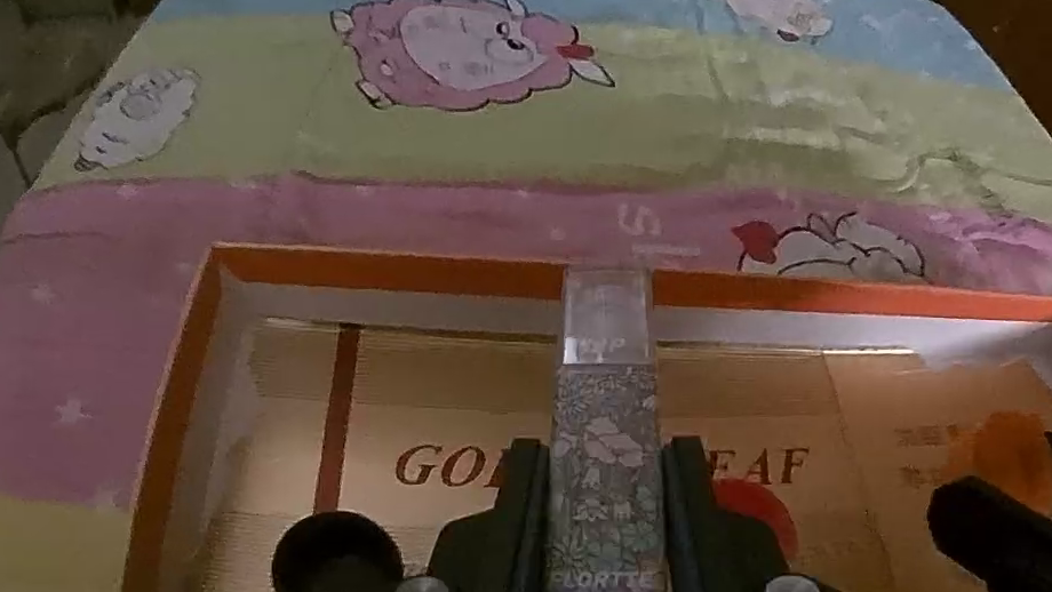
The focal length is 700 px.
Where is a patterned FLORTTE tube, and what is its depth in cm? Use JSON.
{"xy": [607, 463], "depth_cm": 11.4}
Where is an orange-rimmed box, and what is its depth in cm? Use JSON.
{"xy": [436, 269], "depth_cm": 17.9}
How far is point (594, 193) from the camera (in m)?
0.254
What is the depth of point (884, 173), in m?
0.302
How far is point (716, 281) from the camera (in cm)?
19.3
